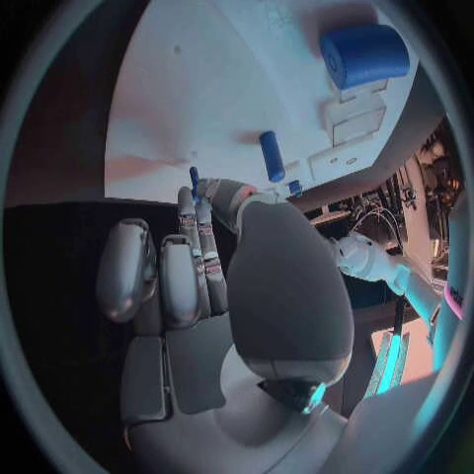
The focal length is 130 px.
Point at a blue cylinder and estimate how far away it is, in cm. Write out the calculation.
Position in the image: (271, 150)
Edge pixels: (266, 133), (278, 180)
Apparent size = √((278 - 266)² + (180 - 133)²) = 49 px
Actual size ≈ 4.2 cm
Distance = focal length · actual size / apparent size = 130 · 4.2 / 49 = 11.1 cm
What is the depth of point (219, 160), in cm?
14.5
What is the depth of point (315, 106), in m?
0.09
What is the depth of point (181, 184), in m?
0.18
